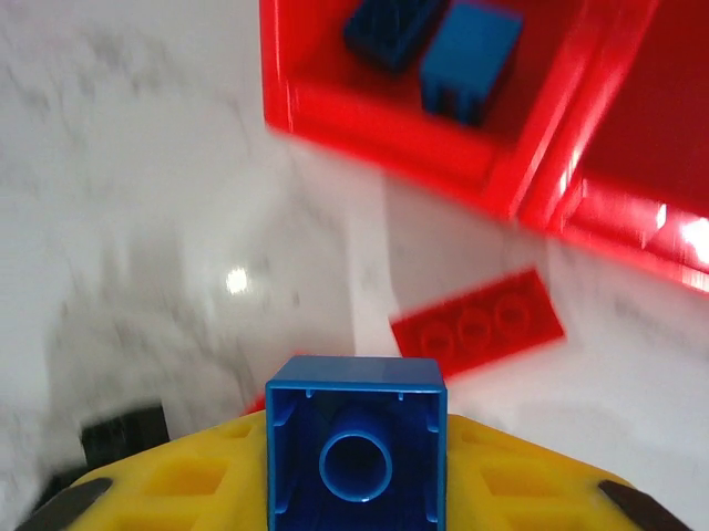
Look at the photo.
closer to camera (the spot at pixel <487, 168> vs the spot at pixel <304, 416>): The spot at pixel <304, 416>.
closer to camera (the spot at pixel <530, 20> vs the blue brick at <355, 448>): The blue brick at <355, 448>.
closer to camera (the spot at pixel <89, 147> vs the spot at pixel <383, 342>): The spot at pixel <383, 342>.
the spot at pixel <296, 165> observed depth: 22.9 centimeters.
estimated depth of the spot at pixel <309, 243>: 21.9 centimeters.
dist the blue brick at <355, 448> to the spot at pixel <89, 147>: 25.9 centimeters.
